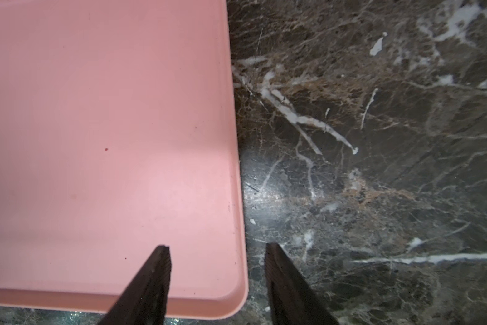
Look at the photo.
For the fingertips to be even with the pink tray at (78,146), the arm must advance 10cm.
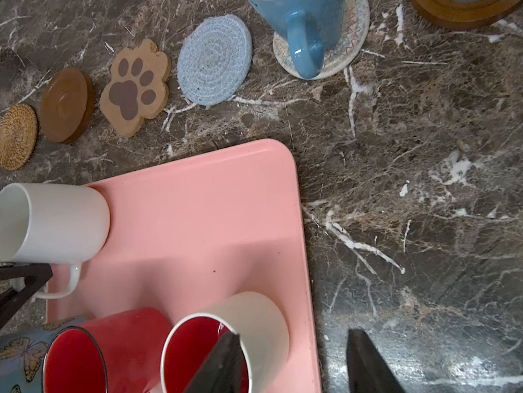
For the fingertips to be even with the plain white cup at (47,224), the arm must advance 20cm.
